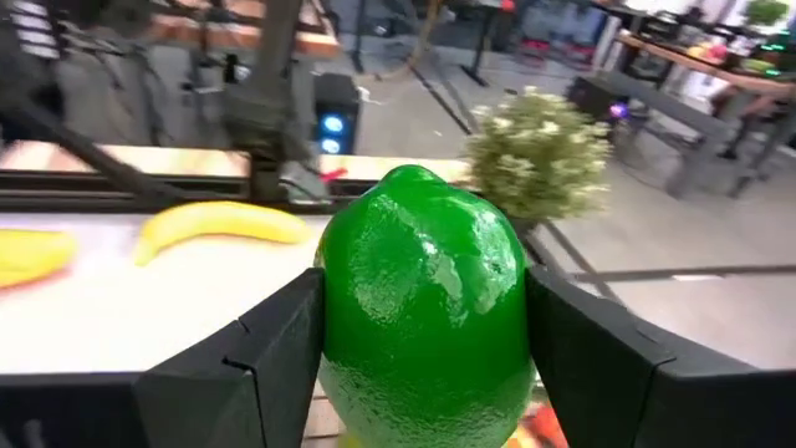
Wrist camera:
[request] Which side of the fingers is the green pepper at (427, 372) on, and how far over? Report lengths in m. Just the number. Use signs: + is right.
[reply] -0.003
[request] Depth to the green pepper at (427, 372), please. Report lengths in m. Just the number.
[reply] 0.090
